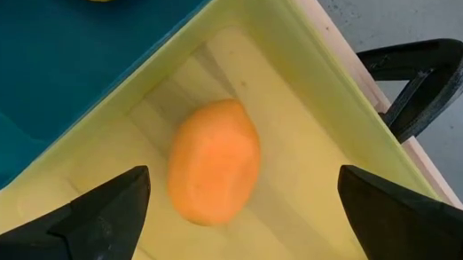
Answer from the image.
[INFO] the orange - width: 5 centimeters
[INFO] farther from lens, the orange or the yellow tray: the yellow tray
